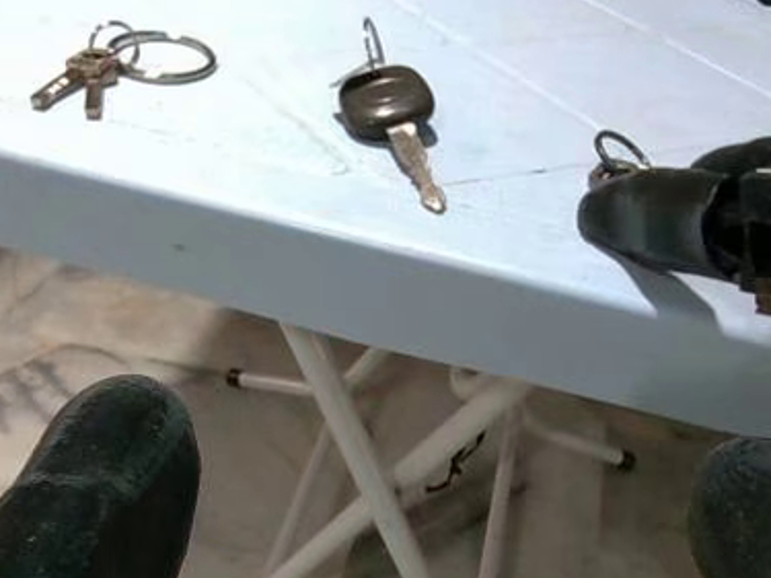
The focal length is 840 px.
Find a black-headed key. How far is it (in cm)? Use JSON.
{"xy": [387, 99], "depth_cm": 30.0}
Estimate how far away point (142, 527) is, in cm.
8.0
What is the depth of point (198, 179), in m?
0.27
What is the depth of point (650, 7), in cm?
45.3
